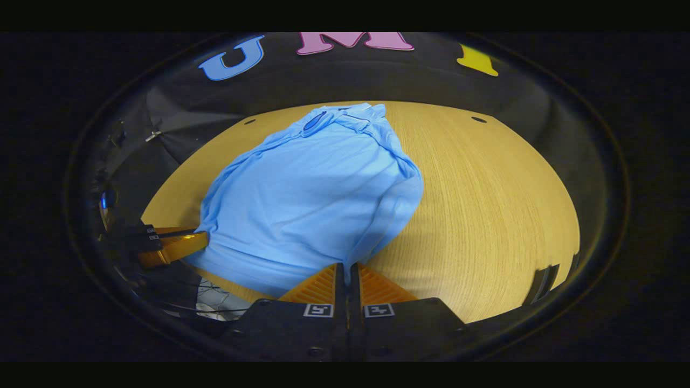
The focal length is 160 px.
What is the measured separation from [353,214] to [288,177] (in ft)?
0.43

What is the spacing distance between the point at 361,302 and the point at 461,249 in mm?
140

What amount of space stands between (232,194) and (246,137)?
13.42 inches

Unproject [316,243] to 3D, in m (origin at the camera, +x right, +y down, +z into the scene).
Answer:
(-0.032, 0.045, 0.171)

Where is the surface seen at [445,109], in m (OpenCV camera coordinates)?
(0.409, -0.453, 0.430)

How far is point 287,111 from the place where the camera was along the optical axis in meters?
0.54

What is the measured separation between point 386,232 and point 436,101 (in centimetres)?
64.8

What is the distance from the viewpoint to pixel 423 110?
405 millimetres

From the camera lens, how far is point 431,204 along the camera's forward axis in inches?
7.35

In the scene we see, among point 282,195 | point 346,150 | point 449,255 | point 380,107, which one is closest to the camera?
point 449,255

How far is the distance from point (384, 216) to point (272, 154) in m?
0.27

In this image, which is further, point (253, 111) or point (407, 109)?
point (253, 111)

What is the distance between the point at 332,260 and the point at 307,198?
10.1 centimetres

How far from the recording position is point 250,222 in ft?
0.65

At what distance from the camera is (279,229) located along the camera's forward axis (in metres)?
0.18

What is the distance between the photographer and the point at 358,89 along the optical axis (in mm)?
464

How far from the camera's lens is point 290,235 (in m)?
0.18

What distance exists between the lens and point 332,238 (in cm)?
17.3

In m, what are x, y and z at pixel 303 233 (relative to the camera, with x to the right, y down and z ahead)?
(-0.048, 0.034, 0.180)

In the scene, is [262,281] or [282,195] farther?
[282,195]

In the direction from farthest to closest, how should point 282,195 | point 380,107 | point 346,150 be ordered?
point 380,107 → point 346,150 → point 282,195

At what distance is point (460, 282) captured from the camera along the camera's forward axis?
0.396 feet
